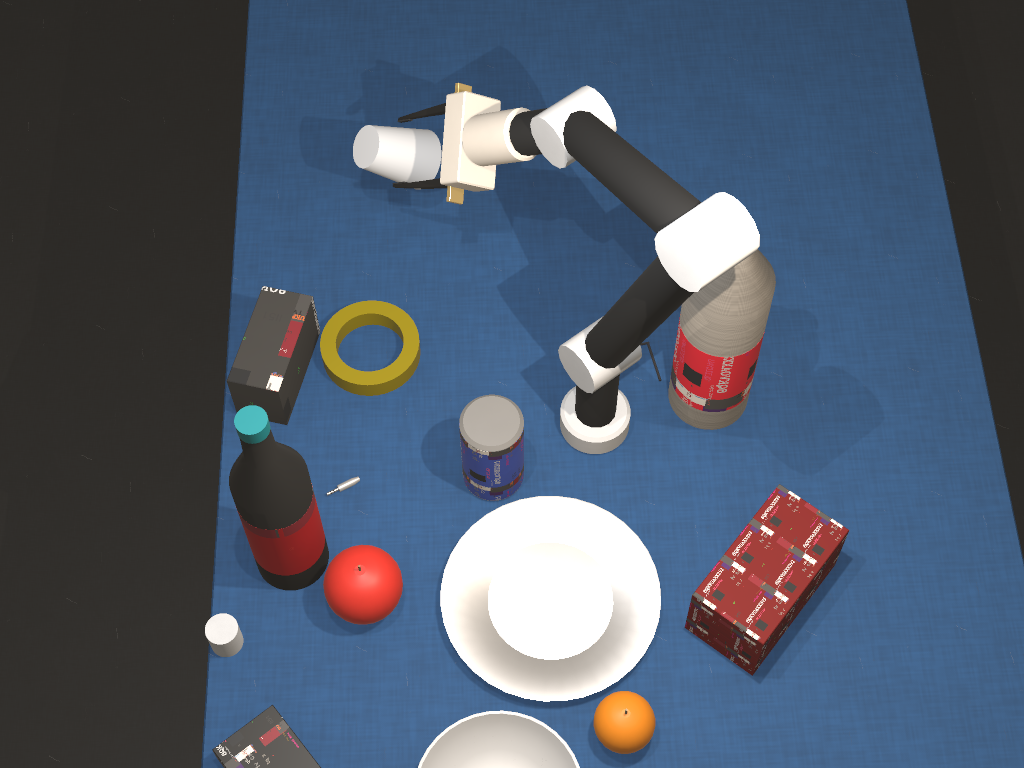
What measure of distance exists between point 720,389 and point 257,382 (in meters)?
0.49

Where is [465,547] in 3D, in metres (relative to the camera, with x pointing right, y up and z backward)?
(-0.049, -0.171, -1.689)

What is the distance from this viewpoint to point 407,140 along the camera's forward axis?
1787 mm

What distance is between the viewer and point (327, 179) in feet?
6.39

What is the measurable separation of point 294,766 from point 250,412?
1.195 ft

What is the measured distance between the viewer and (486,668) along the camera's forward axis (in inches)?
63.89

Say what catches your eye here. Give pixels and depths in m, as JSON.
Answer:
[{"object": "box", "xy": [765, 579], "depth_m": 1.589}, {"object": "plate", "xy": [550, 598], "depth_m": 1.672}]

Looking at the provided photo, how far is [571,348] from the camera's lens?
161.6 centimetres

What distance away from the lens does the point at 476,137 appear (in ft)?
5.46

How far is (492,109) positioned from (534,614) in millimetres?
532

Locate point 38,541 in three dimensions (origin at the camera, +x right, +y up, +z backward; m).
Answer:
(-0.713, -0.237, -2.435)

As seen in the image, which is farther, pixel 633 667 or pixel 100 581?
pixel 100 581

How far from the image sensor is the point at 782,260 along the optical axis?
6.183 ft

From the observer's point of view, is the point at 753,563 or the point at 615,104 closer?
the point at 753,563

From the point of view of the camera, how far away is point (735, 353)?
5.363 ft

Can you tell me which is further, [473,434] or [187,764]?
[187,764]

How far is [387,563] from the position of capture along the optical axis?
1627 millimetres

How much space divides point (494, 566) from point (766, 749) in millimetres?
332
